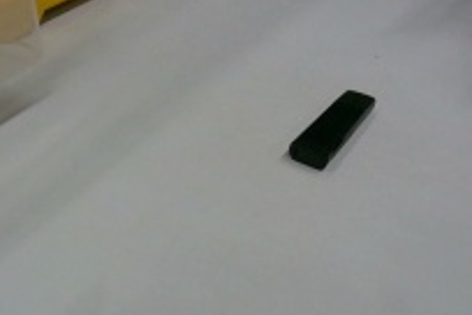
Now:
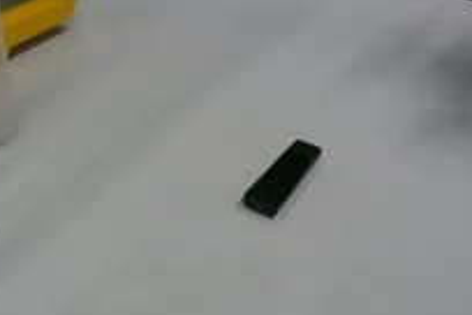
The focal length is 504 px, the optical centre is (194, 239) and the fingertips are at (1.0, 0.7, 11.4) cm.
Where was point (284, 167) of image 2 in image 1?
[333, 117]
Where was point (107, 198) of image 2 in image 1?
[142, 153]
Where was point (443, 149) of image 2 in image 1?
out of view
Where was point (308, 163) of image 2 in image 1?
[361, 113]
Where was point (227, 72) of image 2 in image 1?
[271, 28]
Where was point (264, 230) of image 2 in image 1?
[313, 183]
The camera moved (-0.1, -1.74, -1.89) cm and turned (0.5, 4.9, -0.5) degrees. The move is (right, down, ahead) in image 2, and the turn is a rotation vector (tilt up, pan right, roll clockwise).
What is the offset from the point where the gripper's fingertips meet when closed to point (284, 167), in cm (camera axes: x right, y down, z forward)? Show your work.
In image 1: (333, 117)
Lens distortion: small
Corrected for the turn = (333, 117) rotated by (-0.5, -4.9, 0.5) degrees = (288, 125)
Parallax in y = 125 - 167 = -42 px
Pixels from centre = 125 - 239 = -114 px
Depth = (focal length * move down - pixels from centre * move ahead) / parallax = (504 * (-1.74) - (-114) * (-1.89)) / (-42) = (-876.96 - 215.46) / (-42) = -1092.42 / (-42) = 26.0 cm
Right of the camera = (x - centre x) * depth / focal length = (284 - 194) * 26.0 / 504 = 4.6 cm
Down from the camera = (y - centre y) * depth / focal length = (167 - 239) * 26.0 / 504 = -3.7 cm
From the fingertips = (right, down, depth) - fingertips = (4.6, -3.7, 26.0) - (1.0, 0.7, 11.4) = (3.6, -4.4, 14.6) cm
Would the fingertips close on that exact spot? no
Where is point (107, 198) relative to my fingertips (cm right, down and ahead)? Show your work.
In image 1: (142, 153)
Lens distortion: small
Corrected for the turn = (142, 153) rotated by (-0.5, -4.9, 0.5) degrees = (99, 156)
Parallax in y = 156 - 198 = -42 px
Pixels from centre = 156 - 239 = -83 px
Depth = (focal length * move down - pixels from centre * move ahead) / parallax = (504 * (-1.74) - (-83) * (-1.89)) / (-42) = (-876.96 - 156.87) / (-42) = -1033.83 / (-42) = 24.6 cm
Right of the camera = (x - centre x) * depth / focal length = (107 - 194) * 24.6 / 504 = -4.2 cm
Down from the camera = (y - centre y) * depth / focal length = (198 - 239) * 24.6 / 504 = -2.0 cm
From the fingertips = (right, down, depth) - fingertips = (-4.2, -2.0, 24.6) - (1.0, 0.7, 11.4) = (-5.2, -2.7, 13.2) cm
Would the fingertips close on that exact spot? no
